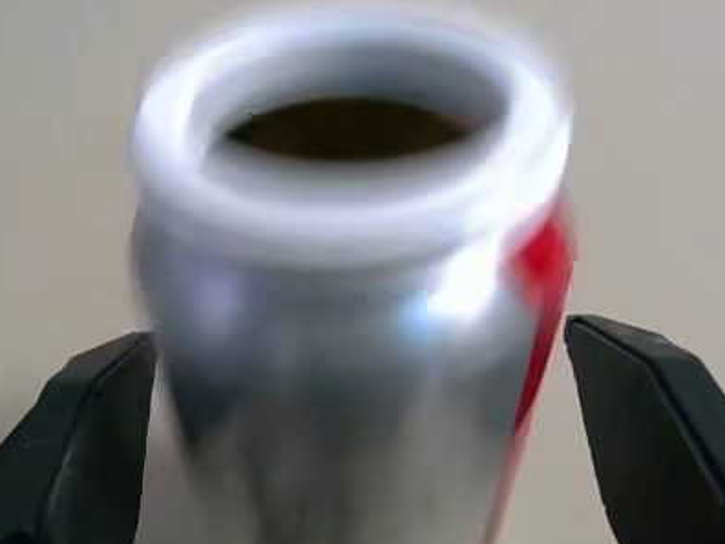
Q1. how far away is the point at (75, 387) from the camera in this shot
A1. Roughly 9.5 cm from the viewpoint.

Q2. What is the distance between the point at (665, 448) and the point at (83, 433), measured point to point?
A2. Just about 7.4 cm.

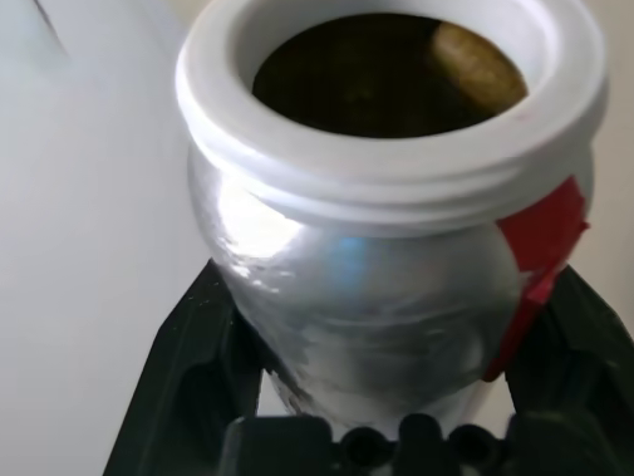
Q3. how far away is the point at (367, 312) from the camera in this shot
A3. Roughly 6.2 cm from the viewpoint.

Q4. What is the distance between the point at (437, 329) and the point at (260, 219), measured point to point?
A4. Just about 2.7 cm.

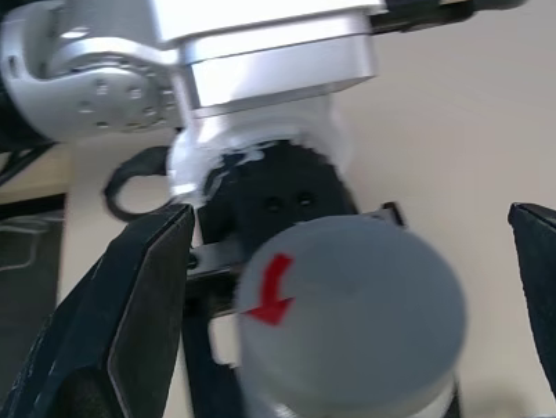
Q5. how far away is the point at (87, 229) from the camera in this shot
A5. Roughly 41.0 cm from the viewpoint.

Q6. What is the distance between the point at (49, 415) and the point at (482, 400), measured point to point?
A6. Just about 29.4 cm.

